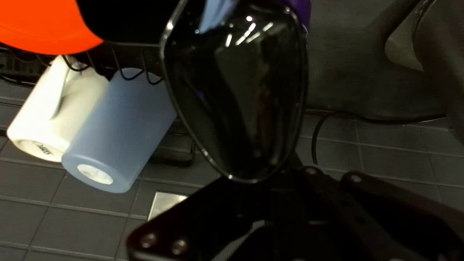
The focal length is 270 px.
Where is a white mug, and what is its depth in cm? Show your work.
Position in the image: (68, 90)
Opposite edges: (28, 153), (80, 71)
Size in the image = sqrt((80 - 28)**2 + (153 - 71)**2) = 97 px
True size ~ 10.5 cm
Depth = focal length * true size / size in the image = 270 * 10.5 / 97 = 29.2 cm
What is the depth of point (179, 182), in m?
0.34
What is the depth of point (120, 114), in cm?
27.5
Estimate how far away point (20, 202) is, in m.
0.31
